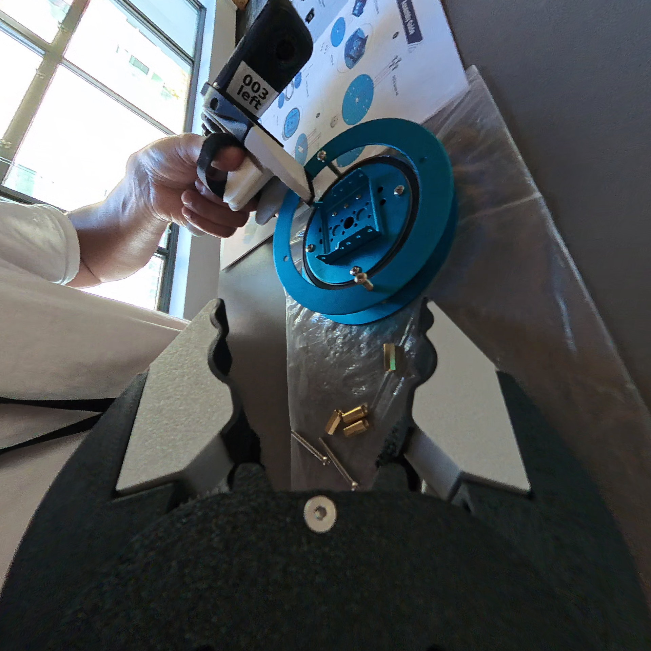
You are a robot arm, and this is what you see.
[INFO] distant one of the spot at pixel <419, 263>, the spot at pixel <149, 206>: spot at pixel <149, 206>
[INFO] farthest of the spot at pixel <579, 178> and the spot at pixel <146, 495>: spot at pixel <579, 178>
[INFO] distance camera to the spot at pixel <474, 304> (meters): 0.134
[INFO] the spot at pixel <552, 188>-to-spot at pixel <106, 330> depth gap (meters): 0.138
[INFO] range the spot at pixel <419, 263> to the spot at pixel <579, 178> (meters): 0.072
[INFO] range the spot at pixel <106, 330> to the spot at pixel <149, 206> (meters): 0.130
